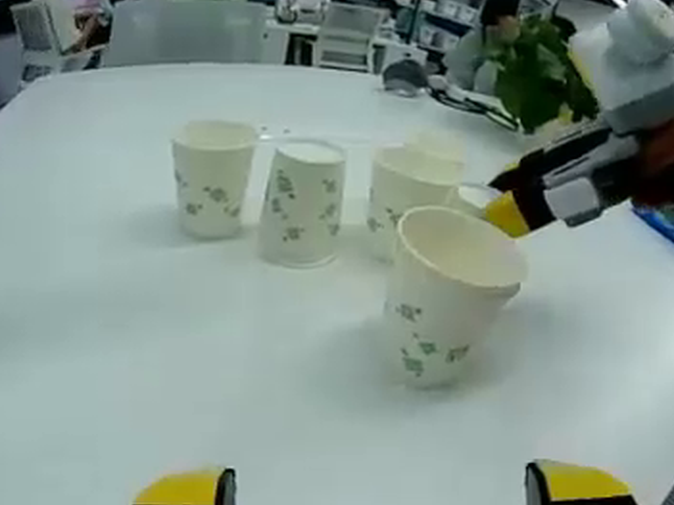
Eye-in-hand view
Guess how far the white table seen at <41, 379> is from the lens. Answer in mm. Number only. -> 188
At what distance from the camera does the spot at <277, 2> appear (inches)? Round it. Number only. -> 156
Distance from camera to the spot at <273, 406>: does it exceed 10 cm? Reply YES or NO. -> YES.
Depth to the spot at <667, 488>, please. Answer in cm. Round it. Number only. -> 18
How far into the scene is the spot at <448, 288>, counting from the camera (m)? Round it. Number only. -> 0.19
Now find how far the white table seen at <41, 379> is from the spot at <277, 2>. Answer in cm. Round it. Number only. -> 478
